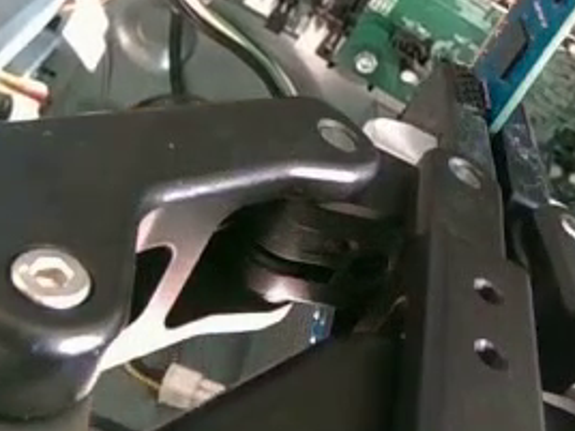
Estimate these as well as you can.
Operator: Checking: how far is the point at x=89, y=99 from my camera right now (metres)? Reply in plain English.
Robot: That's 0.338 metres.
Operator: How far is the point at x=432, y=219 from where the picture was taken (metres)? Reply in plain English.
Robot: 0.107 metres or so.
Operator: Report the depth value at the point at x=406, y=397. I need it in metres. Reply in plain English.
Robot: 0.079 metres.
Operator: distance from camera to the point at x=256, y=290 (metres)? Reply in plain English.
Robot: Its depth is about 0.115 metres.
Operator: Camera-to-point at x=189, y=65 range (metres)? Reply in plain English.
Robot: Looks like 0.327 metres.
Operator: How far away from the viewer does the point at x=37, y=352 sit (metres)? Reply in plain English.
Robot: Its depth is about 0.073 metres.
